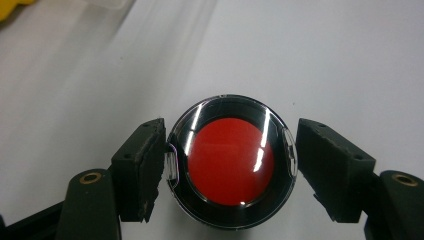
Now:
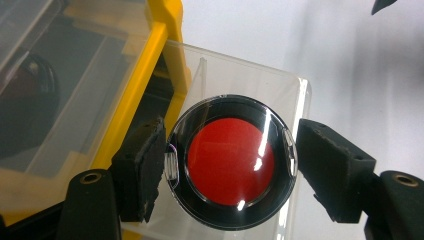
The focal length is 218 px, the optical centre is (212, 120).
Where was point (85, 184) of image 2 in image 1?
on the gripper
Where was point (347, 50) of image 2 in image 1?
out of view
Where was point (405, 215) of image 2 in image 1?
on the gripper
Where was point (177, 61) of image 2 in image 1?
out of view
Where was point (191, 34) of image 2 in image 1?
out of view
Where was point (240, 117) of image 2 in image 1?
moved
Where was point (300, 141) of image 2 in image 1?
on the gripper
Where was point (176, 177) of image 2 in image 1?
moved
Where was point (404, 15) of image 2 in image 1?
out of view
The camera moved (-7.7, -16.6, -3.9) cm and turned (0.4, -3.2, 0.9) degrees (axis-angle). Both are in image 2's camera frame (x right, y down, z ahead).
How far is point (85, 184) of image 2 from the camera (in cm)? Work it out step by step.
Same point in image 1: it moves with the camera, so can't triangulate
Estimated depth ≈ 6.0 cm
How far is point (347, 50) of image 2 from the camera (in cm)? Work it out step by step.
Same point in image 1: out of view, so can't triangulate
Estimated depth ≈ 28.2 cm
